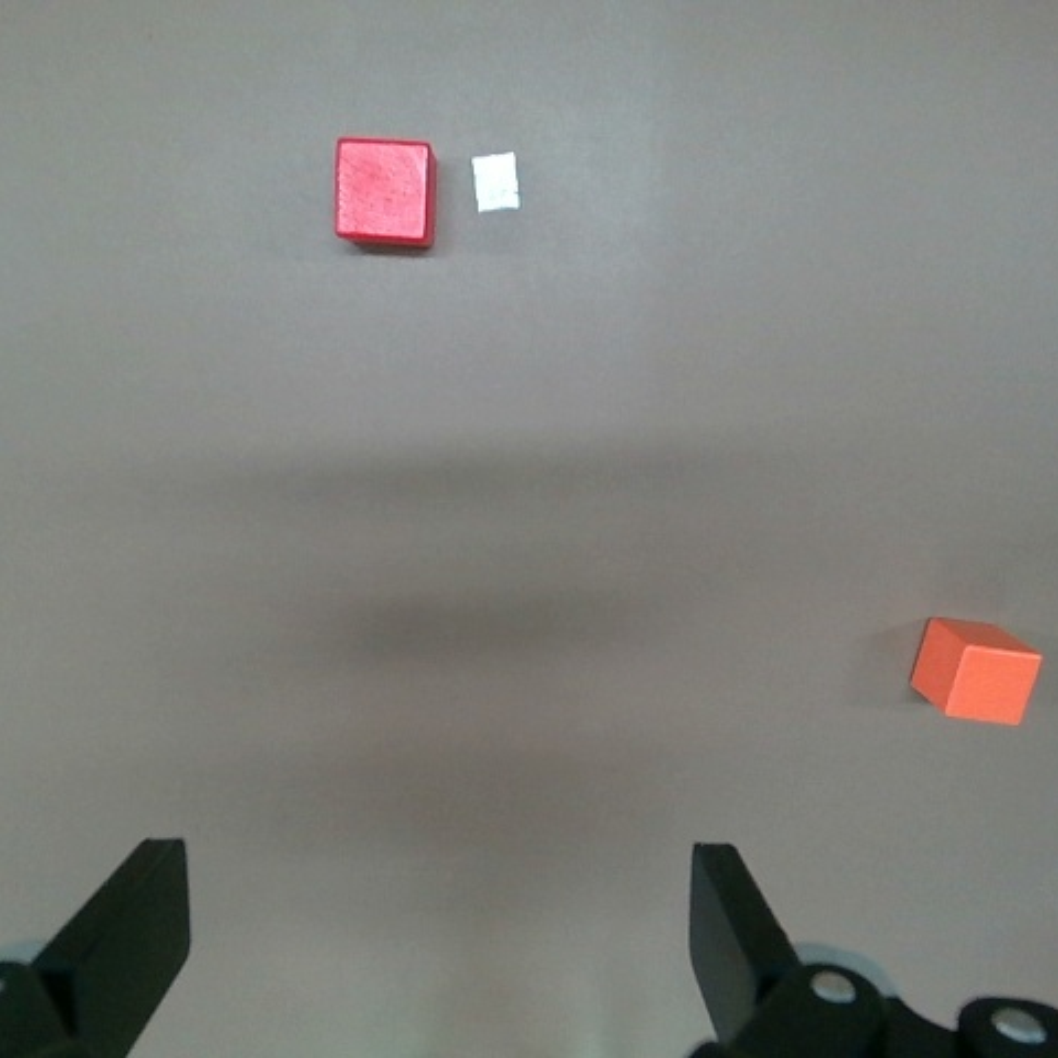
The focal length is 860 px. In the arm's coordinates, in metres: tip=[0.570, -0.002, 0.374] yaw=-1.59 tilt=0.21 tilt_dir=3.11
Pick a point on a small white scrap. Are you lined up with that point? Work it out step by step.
Small white scrap: pixel (497, 184)
Where the gripper would land: (478, 460)
Offset right in the picture: about 0.015 m
Offset up in the picture: about 0.158 m
Picture right, in the arm's axes = (cos(yaw), sin(yaw)) = (cos(-1.59), sin(-1.59)) = (-0.019, -1.000)
Picture up, in the arm's axes = (-sin(yaw), cos(yaw)) = (1.000, -0.019)
Move = offset right * picture right + offset up * picture up = 0.015 * (-0.019, -1.000) + 0.158 * (1.000, -0.019) = (0.158, -0.018) m
New position = tip + move = (0.570, -0.002) + (0.158, -0.018) = (0.728, -0.020) m
Distance to move = sqrt(0.158^2 + (-0.018)^2) = 0.159 m
Lined up (within 0.02 m)? 0.159 >= 0.02, so no
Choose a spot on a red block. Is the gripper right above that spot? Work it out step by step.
Red block: pixel (384, 190)
Where the gripper would land: (478, 460)
Offset right in the picture: about -0.044 m
Offset up in the picture: about 0.152 m
Picture right, in the arm's axes = (cos(yaw), sin(yaw)) = (cos(-1.59), sin(-1.59)) = (-0.019, -1.000)
Picture up, in the arm's axes = (-sin(yaw), cos(yaw)) = (1.000, -0.019)
Move = offset right * picture right + offset up * picture up = -0.044 * (-0.019, -1.000) + 0.152 * (1.000, -0.019) = (0.153, 0.041) m
New position = tip + move = (0.570, -0.002) + (0.153, 0.041) = (0.723, 0.039) m
Distance to move = sqrt(0.153^2 + 0.041^2) = 0.158 m
Lined up (within 0.02 m)? 0.158 >= 0.02, so no
